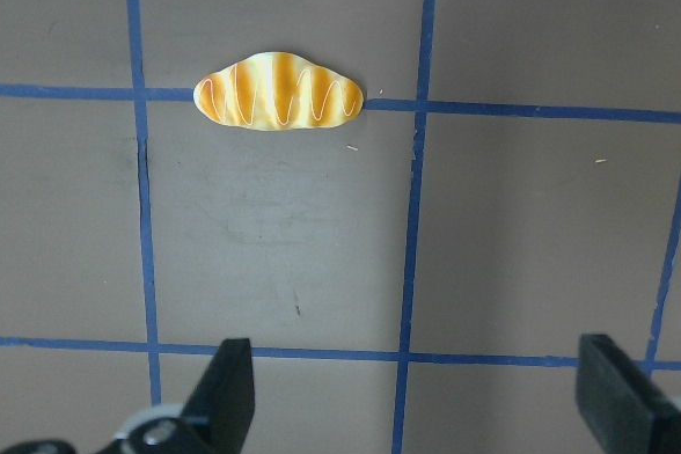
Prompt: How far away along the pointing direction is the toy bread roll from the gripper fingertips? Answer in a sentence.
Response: The forward offset of the toy bread roll from the gripper's fingertips along the tool axis is 28.1 centimeters.

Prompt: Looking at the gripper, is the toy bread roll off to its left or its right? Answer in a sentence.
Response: The lateral correction needed for the toy bread roll is to the left.

